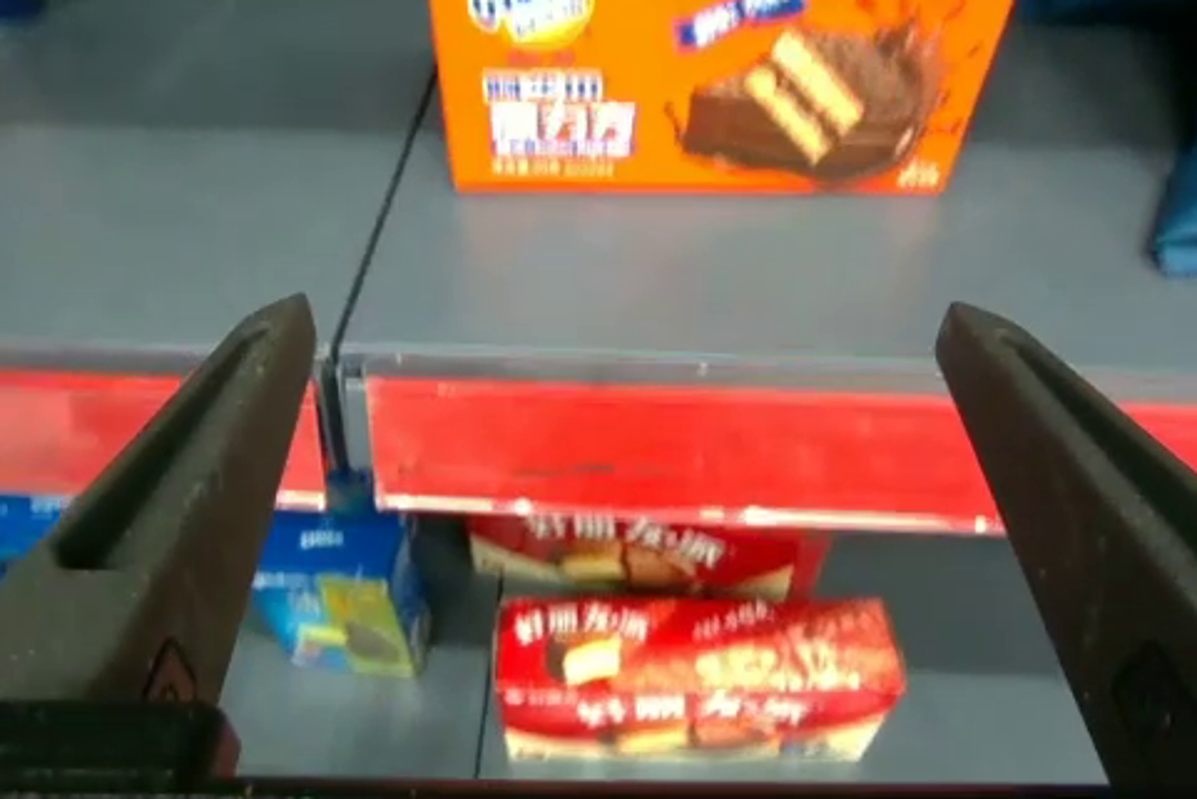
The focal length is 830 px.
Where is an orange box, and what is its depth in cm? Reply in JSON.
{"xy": [690, 43], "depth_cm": 27.8}
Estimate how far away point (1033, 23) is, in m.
0.408
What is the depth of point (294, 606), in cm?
52.6
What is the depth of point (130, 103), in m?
0.355
